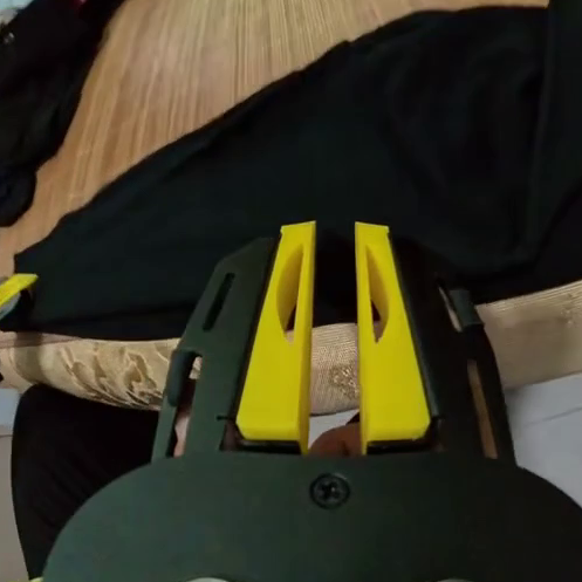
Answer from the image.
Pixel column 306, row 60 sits 26.8 cm from the camera.
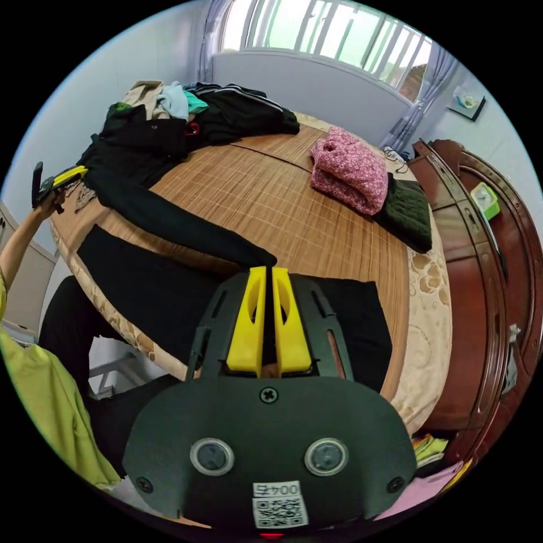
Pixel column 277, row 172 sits 57.5 cm from the camera.
